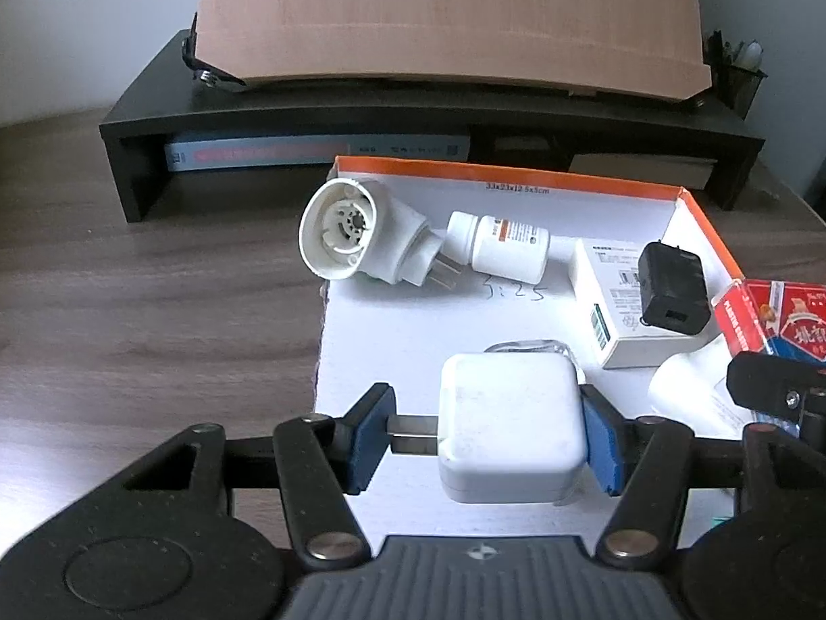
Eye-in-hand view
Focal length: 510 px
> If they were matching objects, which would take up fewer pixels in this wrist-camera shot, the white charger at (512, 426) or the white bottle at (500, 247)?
The white bottle.
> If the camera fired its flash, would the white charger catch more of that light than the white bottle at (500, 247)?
Yes.
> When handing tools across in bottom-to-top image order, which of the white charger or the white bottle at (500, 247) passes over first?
The white charger.
